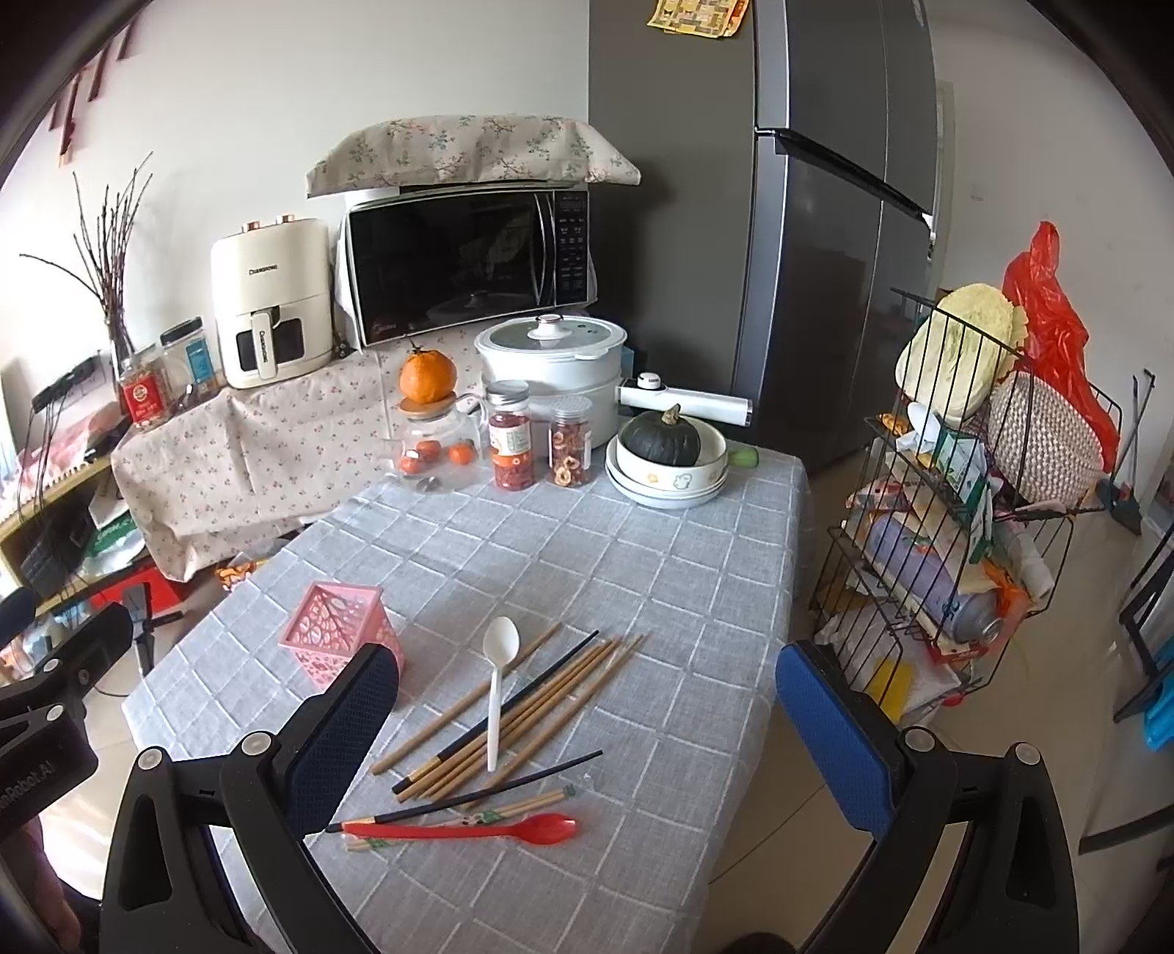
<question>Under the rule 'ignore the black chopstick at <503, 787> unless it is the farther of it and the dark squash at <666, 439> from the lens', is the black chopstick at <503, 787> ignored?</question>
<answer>yes</answer>
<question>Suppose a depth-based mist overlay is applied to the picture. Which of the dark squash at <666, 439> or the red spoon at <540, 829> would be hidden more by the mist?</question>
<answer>the dark squash</answer>
